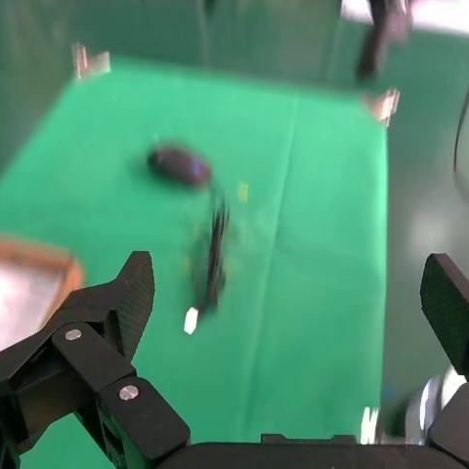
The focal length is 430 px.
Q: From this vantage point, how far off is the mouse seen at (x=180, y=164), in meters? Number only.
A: 0.633
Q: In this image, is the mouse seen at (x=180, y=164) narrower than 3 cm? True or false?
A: false
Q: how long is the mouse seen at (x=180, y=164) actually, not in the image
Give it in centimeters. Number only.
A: 10.0
